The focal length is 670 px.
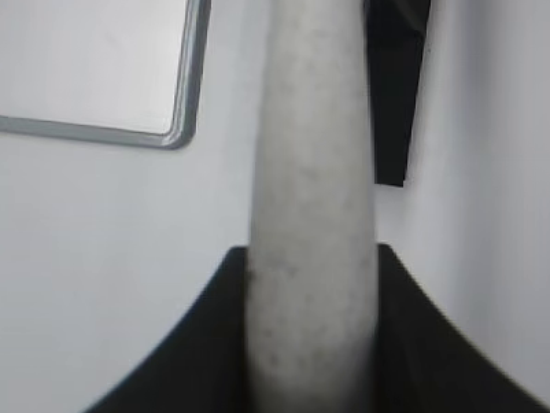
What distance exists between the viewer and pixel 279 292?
95mm

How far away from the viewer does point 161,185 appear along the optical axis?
1.198ft

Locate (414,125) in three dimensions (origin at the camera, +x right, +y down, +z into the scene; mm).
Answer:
(73, -42, 346)

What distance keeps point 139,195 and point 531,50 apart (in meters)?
0.220

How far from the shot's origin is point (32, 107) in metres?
0.368

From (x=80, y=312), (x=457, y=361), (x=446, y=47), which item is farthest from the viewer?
(x=80, y=312)

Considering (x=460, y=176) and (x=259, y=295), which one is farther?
(x=460, y=176)

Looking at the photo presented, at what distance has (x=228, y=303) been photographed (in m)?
0.102

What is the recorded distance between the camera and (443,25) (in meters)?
0.342

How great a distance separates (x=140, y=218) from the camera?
1.206ft

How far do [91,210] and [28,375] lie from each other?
0.308 feet

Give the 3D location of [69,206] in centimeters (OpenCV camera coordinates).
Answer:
(-11.0, 0.0, 37.2)

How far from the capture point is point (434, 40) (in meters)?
0.343

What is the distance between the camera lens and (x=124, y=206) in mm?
368

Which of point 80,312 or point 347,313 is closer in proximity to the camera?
point 347,313

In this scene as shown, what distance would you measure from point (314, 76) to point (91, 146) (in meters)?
0.289

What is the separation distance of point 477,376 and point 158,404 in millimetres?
36

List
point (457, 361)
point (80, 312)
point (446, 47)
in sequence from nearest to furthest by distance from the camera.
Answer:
point (457, 361), point (446, 47), point (80, 312)

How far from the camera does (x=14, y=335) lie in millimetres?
379

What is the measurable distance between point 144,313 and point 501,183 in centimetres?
20.0

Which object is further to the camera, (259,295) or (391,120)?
(391,120)

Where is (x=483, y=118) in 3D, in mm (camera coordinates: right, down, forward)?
(108, -45, 341)

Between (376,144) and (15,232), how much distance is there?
7.86 inches
